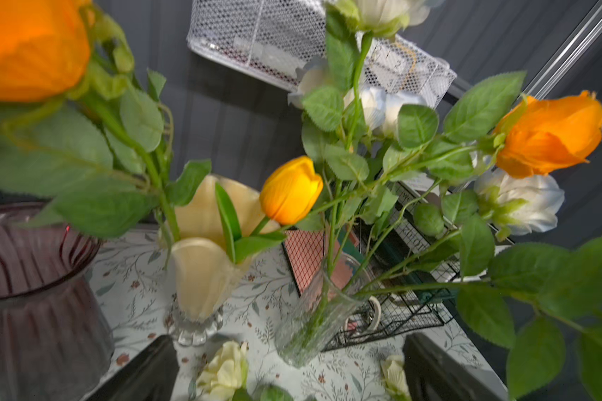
Q: how far left or right do the fingers have to go to be in line with the orange rose at <554, 135>
I need it in cm.
A: Right by 20.0 centimetres
Q: how far left or right do the fingers have to go to be in line with the cream-yellow vase
I need it in cm.
A: Left by 9.3 centimetres
Q: Vertically, in the gripper's view, how far is the orange rose at <554, 135> from the jaws' center line, in cm?
A: Up by 5.5 centimetres
